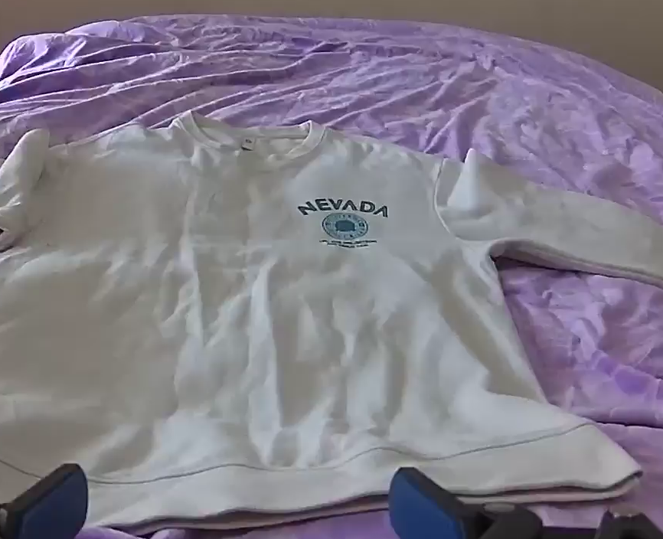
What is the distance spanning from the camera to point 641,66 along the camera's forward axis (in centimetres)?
205.6

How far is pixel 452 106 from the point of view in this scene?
94.2 centimetres

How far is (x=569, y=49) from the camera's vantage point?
2043 mm

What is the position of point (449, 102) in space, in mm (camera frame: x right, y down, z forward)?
(209, -287, 952)

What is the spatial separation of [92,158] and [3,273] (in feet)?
0.835

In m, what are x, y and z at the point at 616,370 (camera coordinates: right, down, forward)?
(0.243, 0.076, 0.438)

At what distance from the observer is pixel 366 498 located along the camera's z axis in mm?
262

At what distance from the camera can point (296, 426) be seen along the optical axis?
379mm

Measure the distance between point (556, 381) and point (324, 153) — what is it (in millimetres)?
423

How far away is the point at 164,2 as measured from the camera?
1907 mm

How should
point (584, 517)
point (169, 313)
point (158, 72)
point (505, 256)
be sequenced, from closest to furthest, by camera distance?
1. point (584, 517)
2. point (169, 313)
3. point (505, 256)
4. point (158, 72)

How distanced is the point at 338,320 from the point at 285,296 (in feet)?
0.175

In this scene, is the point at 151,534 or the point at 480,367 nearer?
the point at 151,534

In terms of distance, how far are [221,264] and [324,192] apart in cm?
18.3

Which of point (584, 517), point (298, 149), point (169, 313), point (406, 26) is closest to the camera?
point (584, 517)

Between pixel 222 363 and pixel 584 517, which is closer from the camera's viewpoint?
pixel 584 517

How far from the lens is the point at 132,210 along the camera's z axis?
1.925 feet

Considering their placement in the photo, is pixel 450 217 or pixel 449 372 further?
pixel 450 217

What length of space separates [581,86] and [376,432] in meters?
1.000

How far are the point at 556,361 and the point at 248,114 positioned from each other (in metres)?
0.550

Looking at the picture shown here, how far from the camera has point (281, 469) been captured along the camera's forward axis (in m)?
0.300

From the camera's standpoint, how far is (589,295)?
53.7 centimetres

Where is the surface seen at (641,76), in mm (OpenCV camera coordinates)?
(1327, -838, 2082)
